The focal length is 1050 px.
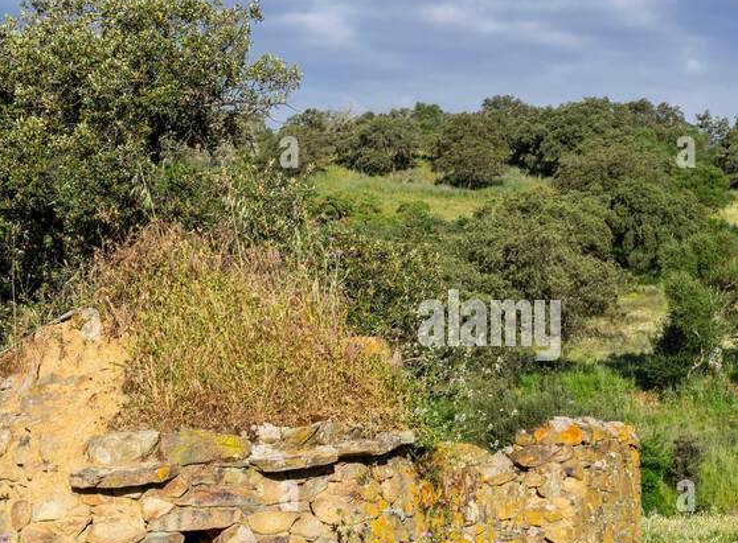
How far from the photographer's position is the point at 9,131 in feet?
52.5

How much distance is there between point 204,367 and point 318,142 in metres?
19.5

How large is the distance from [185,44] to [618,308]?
991 inches

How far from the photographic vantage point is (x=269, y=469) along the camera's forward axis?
6.68 meters

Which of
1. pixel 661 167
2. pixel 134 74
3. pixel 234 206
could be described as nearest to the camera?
pixel 234 206

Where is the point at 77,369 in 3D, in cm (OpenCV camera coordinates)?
(-205, 71, 769)

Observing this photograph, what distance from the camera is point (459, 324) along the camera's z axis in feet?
79.8

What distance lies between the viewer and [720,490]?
26.7 metres

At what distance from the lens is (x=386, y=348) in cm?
815

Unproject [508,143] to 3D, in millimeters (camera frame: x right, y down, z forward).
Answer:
(10541, -9529, 79524)

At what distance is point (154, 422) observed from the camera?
7.05 meters

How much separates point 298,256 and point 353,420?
2.90 m

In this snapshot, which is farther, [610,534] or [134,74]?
[134,74]

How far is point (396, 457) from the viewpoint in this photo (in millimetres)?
7515

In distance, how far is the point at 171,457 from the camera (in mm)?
6555

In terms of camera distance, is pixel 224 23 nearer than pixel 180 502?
No

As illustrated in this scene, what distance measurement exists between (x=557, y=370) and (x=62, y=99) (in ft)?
77.2

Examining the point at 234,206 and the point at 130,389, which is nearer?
the point at 130,389

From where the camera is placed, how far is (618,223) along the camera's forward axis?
52.8 metres

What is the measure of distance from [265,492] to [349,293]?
1051 cm

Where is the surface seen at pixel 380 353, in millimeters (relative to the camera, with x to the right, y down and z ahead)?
(90, 623, 7951)

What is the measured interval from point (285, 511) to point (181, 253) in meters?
2.51

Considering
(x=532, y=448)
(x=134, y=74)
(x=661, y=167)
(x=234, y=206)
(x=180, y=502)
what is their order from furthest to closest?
1. (x=661, y=167)
2. (x=134, y=74)
3. (x=234, y=206)
4. (x=532, y=448)
5. (x=180, y=502)
